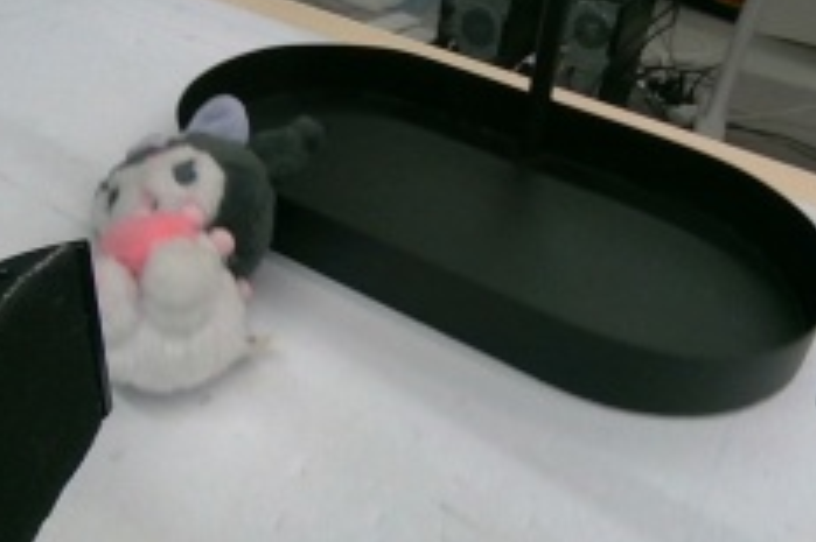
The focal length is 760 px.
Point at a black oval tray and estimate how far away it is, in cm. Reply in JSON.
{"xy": [586, 246], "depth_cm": 33.8}
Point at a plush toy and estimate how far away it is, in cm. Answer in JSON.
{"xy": [183, 201], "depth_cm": 25.4}
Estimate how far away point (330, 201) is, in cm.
35.0
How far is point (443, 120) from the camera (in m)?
0.42
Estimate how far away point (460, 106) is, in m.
0.41
